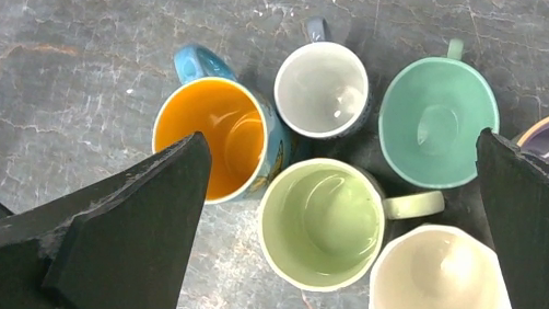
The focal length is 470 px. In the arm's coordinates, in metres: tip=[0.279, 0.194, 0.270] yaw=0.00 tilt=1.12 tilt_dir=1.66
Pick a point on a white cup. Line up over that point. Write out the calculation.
White cup: at (320, 80)
Where the gripper would land: (398, 175)
Error right in the picture ~ -0.057 m
Error up in the picture ~ 0.071 m
Picture right, in the arm's axes = (cos(yaw), sin(yaw)) = (cos(0.00), sin(0.00)) = (1.000, 0.000)
Picture up, in the arm's axes = (-sin(yaw), cos(yaw)) = (0.000, 1.000)
Move = error right * picture right + error up * picture up = -0.057 * (1.000, 0.000) + 0.071 * (0.000, 1.000) = (-0.057, 0.071) m
Goal = tip + move = (0.279, 0.194) + (-0.057, 0.071) = (0.222, 0.265) m
Distance to move = sqrt((-0.057)**2 + 0.071**2) = 0.091 m
Lined up already (within 0.02 m)? 0.091 >= 0.02, so no
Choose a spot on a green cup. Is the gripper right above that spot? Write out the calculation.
Green cup: at (440, 104)
Where the gripper would land: (398, 175)
Error right in the picture ~ 0.032 m
Error up in the picture ~ 0.060 m
Picture right, in the arm's axes = (cos(yaw), sin(yaw)) = (cos(0.00), sin(0.00)) = (1.000, 0.000)
Picture up, in the arm's axes = (-sin(yaw), cos(yaw)) = (0.000, 1.000)
Move = error right * picture right + error up * picture up = 0.032 * (1.000, 0.000) + 0.060 * (0.000, 1.000) = (0.032, 0.060) m
Goal = tip + move = (0.279, 0.194) + (0.032, 0.060) = (0.311, 0.254) m
Distance to move = sqrt(0.032**2 + 0.060**2) = 0.068 m
Lined up (within 0.02 m)? 0.068 >= 0.02, so no
